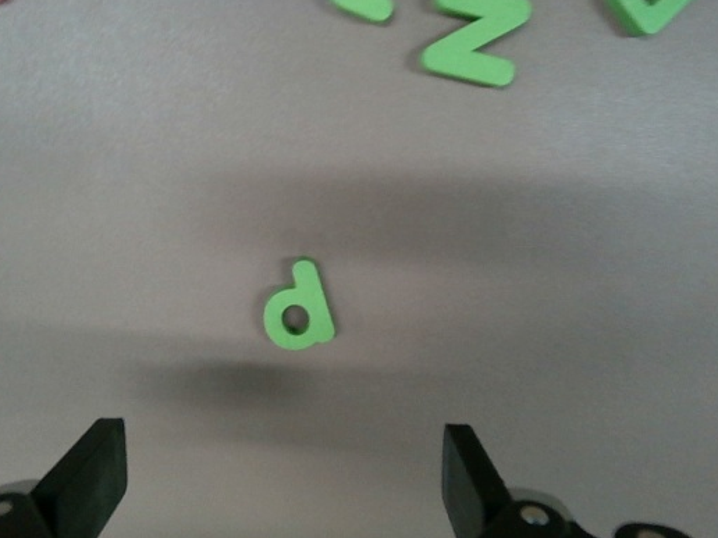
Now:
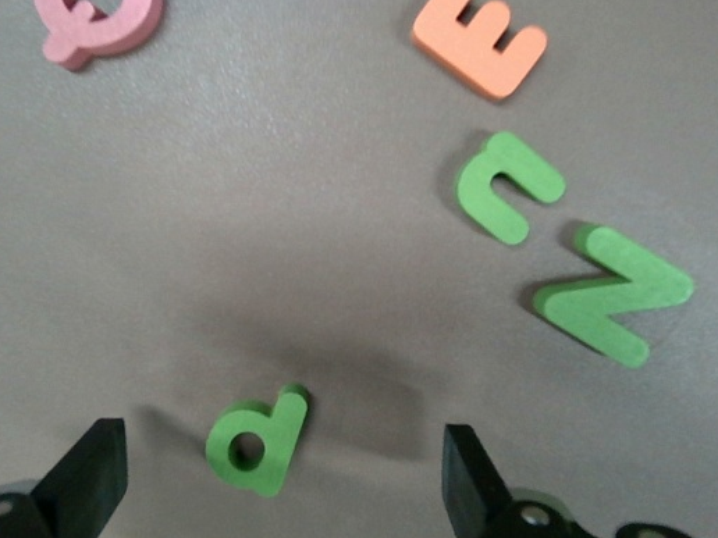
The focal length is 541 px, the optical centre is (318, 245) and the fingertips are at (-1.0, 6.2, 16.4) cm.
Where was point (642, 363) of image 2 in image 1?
[512, 78]
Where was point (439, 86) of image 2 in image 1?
out of view
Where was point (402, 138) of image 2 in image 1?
out of view
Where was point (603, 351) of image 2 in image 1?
[479, 79]
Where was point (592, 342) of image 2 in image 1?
[469, 76]
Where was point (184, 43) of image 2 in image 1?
out of view
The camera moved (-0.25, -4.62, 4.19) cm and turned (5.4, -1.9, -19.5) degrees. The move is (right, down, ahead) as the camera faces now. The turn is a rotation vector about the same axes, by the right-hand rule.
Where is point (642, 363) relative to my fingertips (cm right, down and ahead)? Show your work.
Same point in image 1: (512, 78)
Lens distortion: small
Without the rotation = (512, 78) rotated by (-5.4, 1.9, 19.5) degrees = (565, 206)
Shift in y = 206 - 363 = -157 px
Pixels from centre = 206 - 245 = -39 px
Depth = (focal length * move down - pixels from centre * move ahead) / shift = (541 * (-4.62) - (-39) * 4.19) / (-157) = (-2499.42 - (-163.41)) / (-157) = -2336.01 / (-157) = 14.9 cm
Right of the camera = (x - centre x) * depth / focal length = (642 - 318) * 14.9 / 541 = 8.9 cm
Down from the camera = (y - centre y) * depth / focal length = (363 - 245) * 14.9 / 541 = 3.2 cm
From the fingertips = (right, down, depth) - fingertips = (8.9, 3.2, 14.9) - (-1.0, 6.2, 16.4) = (9.9, -3.0, -1.5) cm
If I closed now, would that point be between the fingertips? no
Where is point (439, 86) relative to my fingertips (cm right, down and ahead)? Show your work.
Same point in image 1: out of view, so can't triangulate
Depth: about 14.7 cm
Right of the camera = (x - centre x) * depth / focal length = (439 - 318) * 14.7 / 541 = 3.3 cm
Down from the camera = (y - centre y) * depth / focal length = (86 - 245) * 14.7 / 541 = -4.3 cm
From the fingertips = (right, down, depth) - fingertips = (3.3, -4.3, 14.7) - (-1.0, 6.2, 16.4) = (4.3, -10.5, -1.7) cm
If I closed now, would that point be between the fingertips? no
